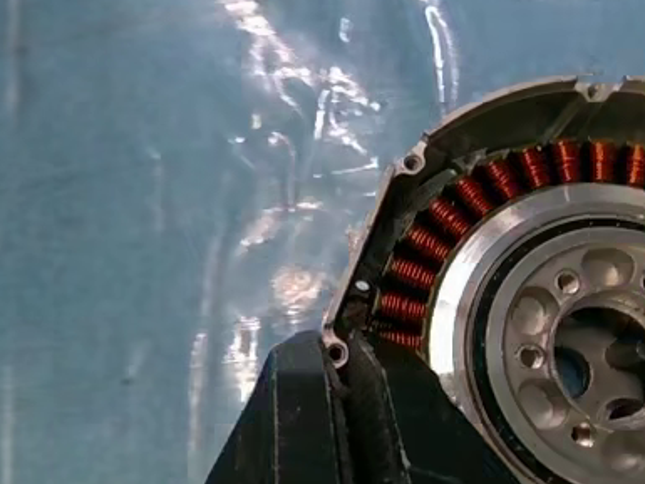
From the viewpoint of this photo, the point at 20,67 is 17.2 centimetres away.
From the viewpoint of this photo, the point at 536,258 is 11.3 centimetres away.
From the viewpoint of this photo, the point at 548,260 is 11.4 centimetres away.
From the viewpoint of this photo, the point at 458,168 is 12.4 centimetres away.
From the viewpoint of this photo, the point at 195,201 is 15.5 centimetres away.
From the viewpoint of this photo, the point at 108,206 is 15.6 centimetres away.
